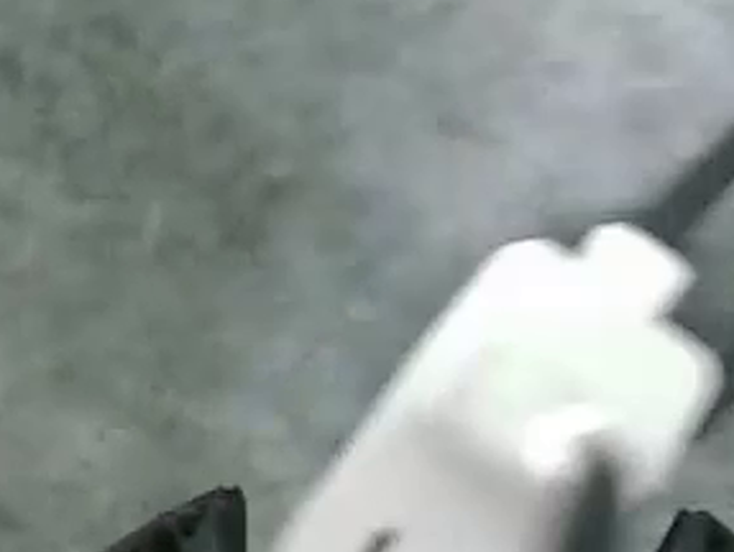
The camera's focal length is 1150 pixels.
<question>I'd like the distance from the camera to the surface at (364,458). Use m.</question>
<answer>about 0.147 m</answer>
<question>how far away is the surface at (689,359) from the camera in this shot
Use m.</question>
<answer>about 0.135 m</answer>
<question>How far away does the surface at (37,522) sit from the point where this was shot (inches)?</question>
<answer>about 6.0 in</answer>
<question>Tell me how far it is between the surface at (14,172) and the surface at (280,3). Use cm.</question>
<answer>about 4.1 cm</answer>
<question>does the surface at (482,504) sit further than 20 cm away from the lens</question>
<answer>no</answer>
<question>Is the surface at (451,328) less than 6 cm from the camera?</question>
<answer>no</answer>
